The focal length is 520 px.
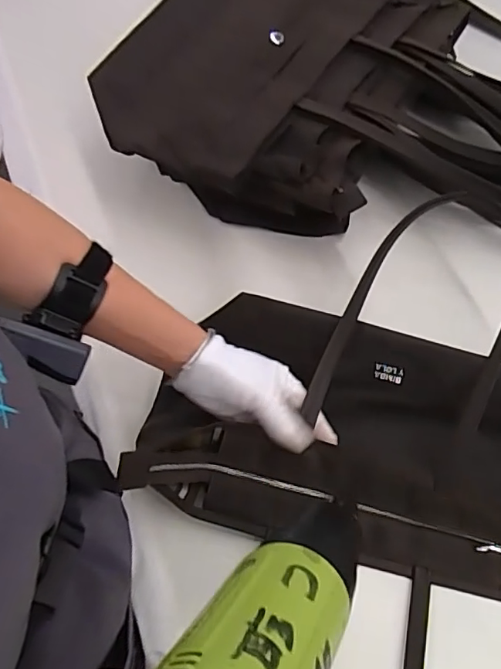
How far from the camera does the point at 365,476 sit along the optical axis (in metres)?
0.45

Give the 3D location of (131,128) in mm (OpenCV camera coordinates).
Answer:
(-116, -207, 572)

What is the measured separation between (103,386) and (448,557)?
0.36 m

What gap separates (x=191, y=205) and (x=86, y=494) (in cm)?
36.3

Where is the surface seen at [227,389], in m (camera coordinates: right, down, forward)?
(-0.016, 0.049, 0.444)

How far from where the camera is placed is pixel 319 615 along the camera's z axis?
0.25m

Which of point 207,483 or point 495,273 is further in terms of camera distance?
point 495,273

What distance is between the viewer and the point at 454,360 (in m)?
0.46

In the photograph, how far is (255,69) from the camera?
59.8cm

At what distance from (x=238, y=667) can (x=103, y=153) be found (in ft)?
1.98

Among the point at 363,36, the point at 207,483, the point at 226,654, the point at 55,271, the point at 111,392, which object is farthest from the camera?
the point at 363,36

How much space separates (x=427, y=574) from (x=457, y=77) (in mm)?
556

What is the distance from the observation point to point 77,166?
27.00 inches

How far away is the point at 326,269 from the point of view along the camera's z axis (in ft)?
1.97

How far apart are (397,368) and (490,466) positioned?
0.426ft

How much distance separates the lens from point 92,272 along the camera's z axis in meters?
0.42

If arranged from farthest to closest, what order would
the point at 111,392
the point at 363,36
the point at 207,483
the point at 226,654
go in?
the point at 363,36 > the point at 111,392 > the point at 207,483 > the point at 226,654

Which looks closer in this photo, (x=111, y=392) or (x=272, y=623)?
(x=272, y=623)

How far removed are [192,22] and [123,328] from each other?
16.28 inches

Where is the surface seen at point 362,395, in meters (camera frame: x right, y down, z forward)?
(0.112, 0.062, 0.493)

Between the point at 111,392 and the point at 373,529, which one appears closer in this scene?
the point at 373,529

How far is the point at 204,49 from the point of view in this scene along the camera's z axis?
2.025 ft

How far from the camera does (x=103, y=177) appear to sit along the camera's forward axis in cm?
67.4
